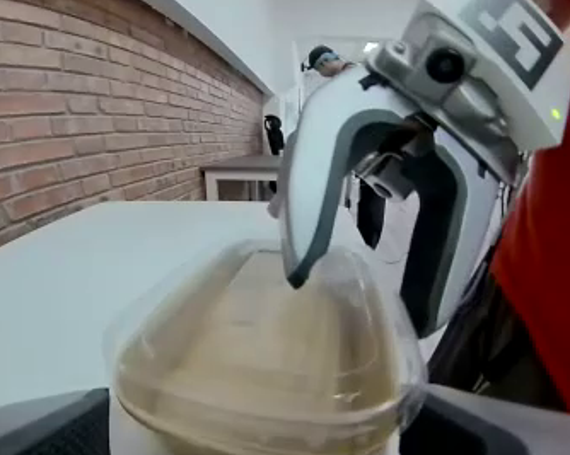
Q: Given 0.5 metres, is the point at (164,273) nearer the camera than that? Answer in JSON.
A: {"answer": true}
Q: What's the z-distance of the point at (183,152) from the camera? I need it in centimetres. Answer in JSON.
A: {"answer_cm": 122.4}
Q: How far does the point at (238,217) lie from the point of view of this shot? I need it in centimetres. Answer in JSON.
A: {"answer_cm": 47.1}
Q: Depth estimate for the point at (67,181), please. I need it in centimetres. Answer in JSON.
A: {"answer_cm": 56.8}
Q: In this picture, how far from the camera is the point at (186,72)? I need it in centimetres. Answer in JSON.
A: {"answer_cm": 119.2}
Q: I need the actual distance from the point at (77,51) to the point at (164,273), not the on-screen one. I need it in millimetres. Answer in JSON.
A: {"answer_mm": 774}
